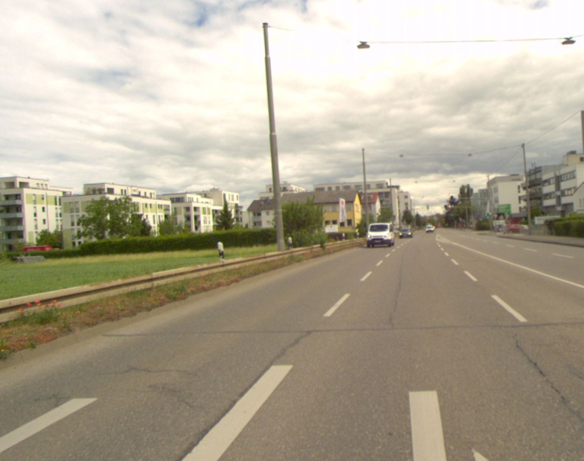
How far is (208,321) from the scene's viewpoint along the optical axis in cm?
976

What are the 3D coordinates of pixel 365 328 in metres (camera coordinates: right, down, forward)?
(1.28, 1.62, 8.04)

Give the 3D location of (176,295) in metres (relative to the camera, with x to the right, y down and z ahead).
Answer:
(-2.23, 1.36, 11.09)

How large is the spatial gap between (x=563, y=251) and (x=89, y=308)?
79.0ft

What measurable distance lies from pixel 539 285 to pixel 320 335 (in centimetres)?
727

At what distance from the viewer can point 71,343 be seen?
25.9 feet

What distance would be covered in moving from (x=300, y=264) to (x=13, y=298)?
1561 cm

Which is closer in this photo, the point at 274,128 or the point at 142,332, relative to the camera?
the point at 142,332

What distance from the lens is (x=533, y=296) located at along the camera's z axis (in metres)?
10.2

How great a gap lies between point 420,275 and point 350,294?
471 centimetres

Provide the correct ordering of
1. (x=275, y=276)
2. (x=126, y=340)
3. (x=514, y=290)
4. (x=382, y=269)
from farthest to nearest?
(x=382, y=269) > (x=275, y=276) > (x=514, y=290) > (x=126, y=340)

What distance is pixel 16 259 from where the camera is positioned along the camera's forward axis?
79.9m

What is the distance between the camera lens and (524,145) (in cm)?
5009

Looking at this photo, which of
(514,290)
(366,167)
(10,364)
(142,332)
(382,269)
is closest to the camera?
(10,364)

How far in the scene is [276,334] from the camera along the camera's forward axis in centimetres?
819

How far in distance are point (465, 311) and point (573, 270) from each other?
8678 millimetres

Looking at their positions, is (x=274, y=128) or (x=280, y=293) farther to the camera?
(x=274, y=128)

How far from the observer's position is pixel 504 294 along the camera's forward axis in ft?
35.1

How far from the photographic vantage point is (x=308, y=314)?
31.9 feet

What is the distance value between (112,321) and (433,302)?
6061mm

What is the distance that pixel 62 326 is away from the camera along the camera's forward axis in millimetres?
8452

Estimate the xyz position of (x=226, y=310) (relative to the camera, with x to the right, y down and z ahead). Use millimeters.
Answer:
(-1230, 1690, 10957)

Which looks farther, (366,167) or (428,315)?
(366,167)
